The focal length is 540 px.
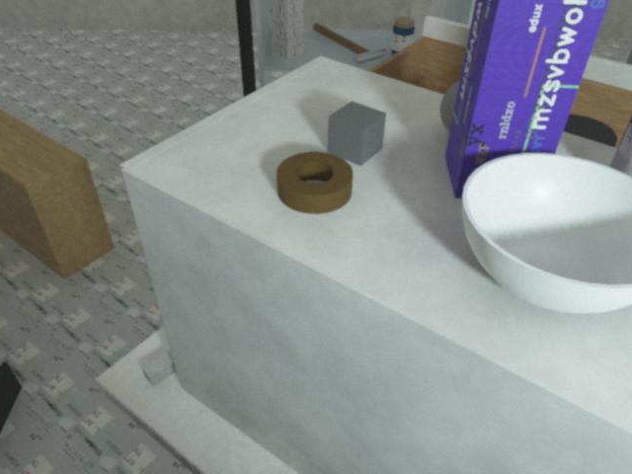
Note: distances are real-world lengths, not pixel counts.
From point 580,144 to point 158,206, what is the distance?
1.335 ft

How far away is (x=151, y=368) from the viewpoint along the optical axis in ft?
2.304

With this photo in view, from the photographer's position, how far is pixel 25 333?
64.30 inches

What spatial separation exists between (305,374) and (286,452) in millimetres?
176

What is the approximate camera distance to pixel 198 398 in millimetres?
686

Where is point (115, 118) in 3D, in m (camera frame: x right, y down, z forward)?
(-0.974, -0.577, 2.625)

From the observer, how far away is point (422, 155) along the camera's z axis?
504mm

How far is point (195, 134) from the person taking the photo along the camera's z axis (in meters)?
0.527

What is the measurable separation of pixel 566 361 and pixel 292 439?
1.111 feet

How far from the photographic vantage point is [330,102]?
0.583 meters

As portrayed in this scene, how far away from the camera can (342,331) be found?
0.409 metres

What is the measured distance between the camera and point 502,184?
1.335ft

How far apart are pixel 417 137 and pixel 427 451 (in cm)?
28.9

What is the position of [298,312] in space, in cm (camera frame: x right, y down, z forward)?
(-1.4, 6.1, 43.2)

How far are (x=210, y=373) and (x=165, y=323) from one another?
7.7cm

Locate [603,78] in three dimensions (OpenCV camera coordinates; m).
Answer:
(0.393, -0.217, 0.725)

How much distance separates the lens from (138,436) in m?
1.385

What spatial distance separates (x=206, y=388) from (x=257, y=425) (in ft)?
0.261
